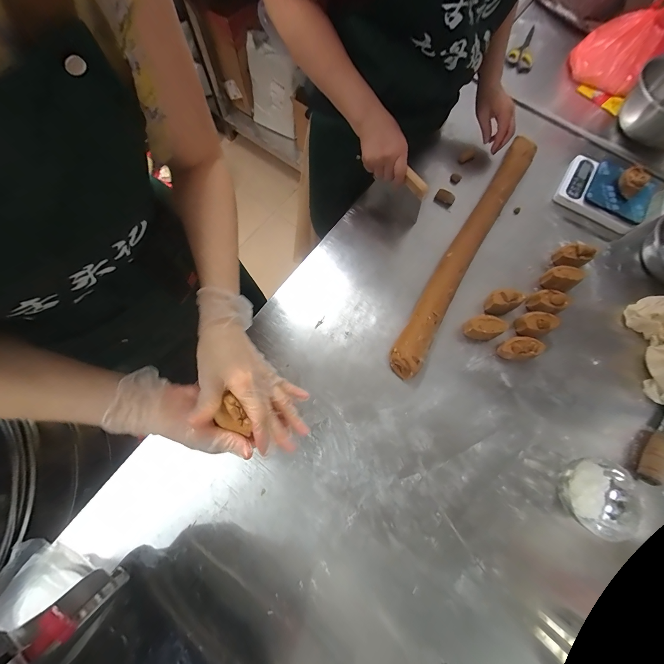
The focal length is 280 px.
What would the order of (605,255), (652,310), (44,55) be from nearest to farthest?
1. (44,55)
2. (652,310)
3. (605,255)

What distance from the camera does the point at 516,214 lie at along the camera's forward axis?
637 millimetres

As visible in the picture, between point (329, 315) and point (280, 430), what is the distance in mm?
272

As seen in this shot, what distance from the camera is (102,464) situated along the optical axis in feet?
2.13

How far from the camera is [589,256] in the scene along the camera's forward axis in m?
0.56

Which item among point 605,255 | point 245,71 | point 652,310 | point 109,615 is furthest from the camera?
point 245,71

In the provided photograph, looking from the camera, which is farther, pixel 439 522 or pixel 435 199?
pixel 435 199

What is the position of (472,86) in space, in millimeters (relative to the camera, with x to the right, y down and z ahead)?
(310, -540, 622)

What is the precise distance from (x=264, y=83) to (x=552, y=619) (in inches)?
77.87

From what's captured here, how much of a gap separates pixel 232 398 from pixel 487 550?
466 millimetres

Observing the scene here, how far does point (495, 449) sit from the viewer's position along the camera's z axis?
48.8 cm

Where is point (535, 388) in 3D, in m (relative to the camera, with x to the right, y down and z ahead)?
(0.372, 0.104, 0.517)

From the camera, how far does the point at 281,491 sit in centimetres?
46.5

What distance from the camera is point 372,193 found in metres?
0.67

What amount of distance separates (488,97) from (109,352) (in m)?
0.86

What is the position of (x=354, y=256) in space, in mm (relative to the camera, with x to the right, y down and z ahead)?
(47, -158, 597)

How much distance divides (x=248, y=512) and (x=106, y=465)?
43.7cm

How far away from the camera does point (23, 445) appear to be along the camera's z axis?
48.3 centimetres

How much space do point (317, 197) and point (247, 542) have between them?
934mm

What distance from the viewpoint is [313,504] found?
1.505ft

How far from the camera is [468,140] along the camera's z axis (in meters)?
0.70

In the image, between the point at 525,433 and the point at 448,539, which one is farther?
the point at 525,433

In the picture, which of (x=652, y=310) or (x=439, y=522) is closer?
(x=439, y=522)
